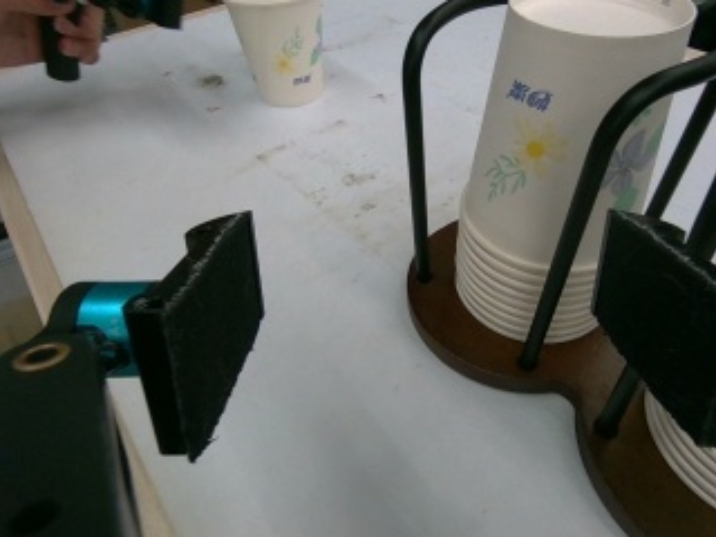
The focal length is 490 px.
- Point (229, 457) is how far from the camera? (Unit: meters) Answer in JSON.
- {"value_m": 0.193}
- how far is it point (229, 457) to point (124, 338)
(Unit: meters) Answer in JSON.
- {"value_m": 0.130}
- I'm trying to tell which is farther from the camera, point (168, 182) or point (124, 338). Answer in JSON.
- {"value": "point (168, 182)"}
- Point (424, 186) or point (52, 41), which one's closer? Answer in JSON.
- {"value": "point (424, 186)"}
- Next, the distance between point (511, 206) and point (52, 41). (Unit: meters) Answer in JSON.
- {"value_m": 0.380}
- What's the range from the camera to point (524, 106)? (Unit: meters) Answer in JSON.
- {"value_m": 0.145}
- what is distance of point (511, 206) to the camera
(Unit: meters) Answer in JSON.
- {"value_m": 0.166}
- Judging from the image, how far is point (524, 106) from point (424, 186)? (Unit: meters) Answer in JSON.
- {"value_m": 0.058}
